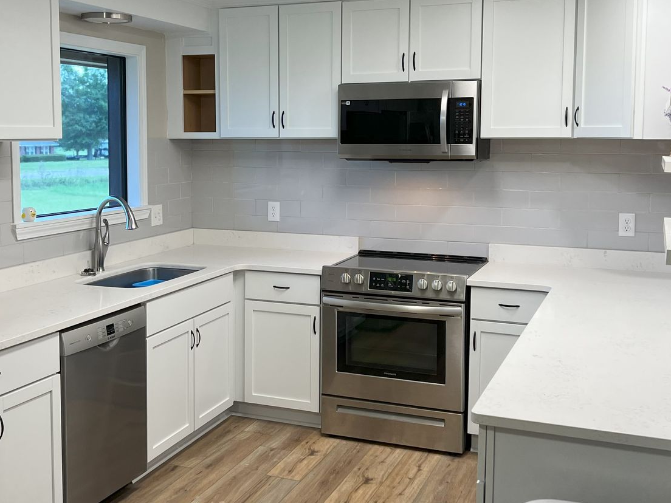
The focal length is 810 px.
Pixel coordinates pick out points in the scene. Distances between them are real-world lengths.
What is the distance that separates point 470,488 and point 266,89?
236 centimetres

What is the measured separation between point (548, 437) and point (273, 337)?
8.11 feet

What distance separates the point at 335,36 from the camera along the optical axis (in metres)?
4.38

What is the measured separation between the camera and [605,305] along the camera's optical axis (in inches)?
137

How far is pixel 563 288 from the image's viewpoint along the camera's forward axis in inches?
149

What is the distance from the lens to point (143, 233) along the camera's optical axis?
459 centimetres

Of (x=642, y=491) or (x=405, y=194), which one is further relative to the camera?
(x=405, y=194)

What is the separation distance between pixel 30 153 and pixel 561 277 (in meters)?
2.64

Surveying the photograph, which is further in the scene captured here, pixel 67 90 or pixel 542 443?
pixel 67 90

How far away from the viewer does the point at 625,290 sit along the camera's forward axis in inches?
148

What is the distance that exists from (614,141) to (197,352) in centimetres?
238

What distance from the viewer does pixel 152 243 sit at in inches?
184

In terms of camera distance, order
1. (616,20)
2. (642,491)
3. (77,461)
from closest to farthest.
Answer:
(642,491) < (77,461) < (616,20)

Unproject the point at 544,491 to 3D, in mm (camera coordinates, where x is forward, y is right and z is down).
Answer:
(2146, 527, 606)

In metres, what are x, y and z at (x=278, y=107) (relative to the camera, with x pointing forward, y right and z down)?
(4.55, -0.33, -0.82)

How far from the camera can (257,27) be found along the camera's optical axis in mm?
4521

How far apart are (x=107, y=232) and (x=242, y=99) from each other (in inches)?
45.1

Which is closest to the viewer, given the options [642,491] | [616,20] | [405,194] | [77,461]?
[642,491]

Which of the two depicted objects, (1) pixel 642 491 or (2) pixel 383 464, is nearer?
(1) pixel 642 491

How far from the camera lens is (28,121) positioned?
3194 mm

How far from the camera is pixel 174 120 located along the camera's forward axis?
15.7ft

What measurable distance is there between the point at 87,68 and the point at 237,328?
1.63 m

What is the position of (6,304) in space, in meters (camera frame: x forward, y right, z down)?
(3.26, -1.34, 0.22)
